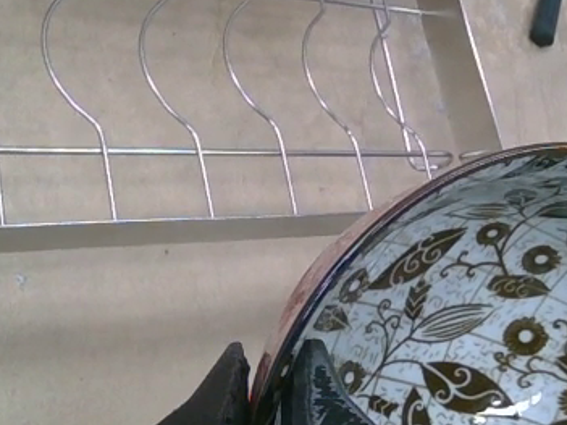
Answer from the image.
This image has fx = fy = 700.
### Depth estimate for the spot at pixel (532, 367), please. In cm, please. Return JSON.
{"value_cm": 17.1}

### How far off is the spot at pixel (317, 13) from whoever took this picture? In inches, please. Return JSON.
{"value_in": 15.7}

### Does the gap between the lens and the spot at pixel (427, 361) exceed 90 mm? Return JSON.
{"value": true}

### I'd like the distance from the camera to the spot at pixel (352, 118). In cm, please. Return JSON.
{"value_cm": 38.6}

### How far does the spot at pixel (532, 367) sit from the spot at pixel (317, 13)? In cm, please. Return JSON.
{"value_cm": 27.8}

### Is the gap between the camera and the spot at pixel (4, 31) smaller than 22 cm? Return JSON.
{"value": false}

